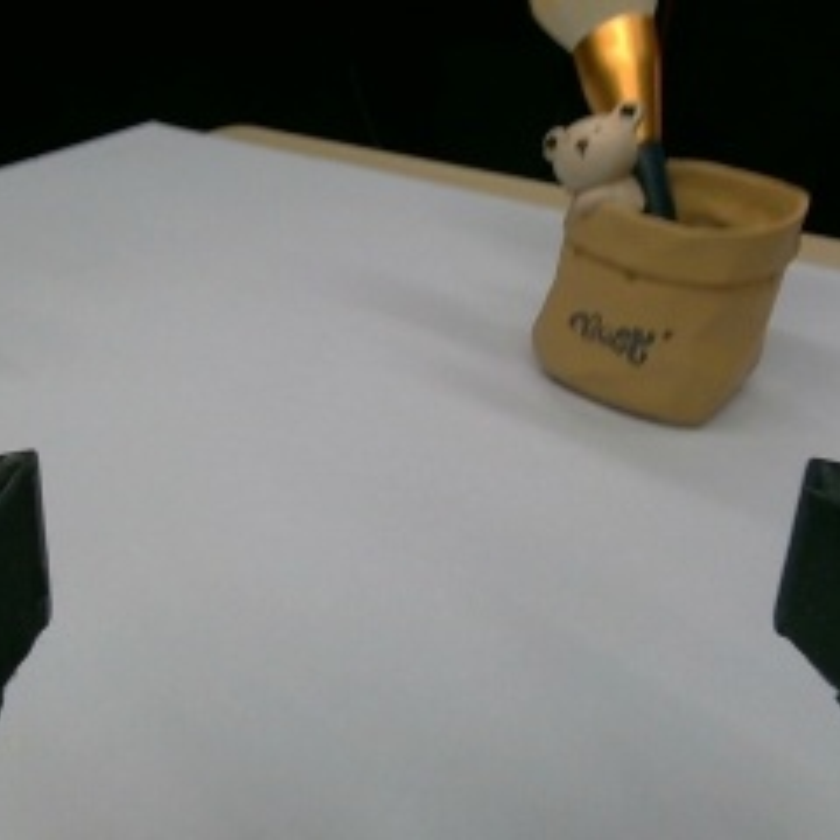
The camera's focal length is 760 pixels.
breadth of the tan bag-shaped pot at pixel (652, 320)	73 mm
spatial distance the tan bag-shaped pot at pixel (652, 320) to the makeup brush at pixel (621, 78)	92 mm
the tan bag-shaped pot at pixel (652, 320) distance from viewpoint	261 mm
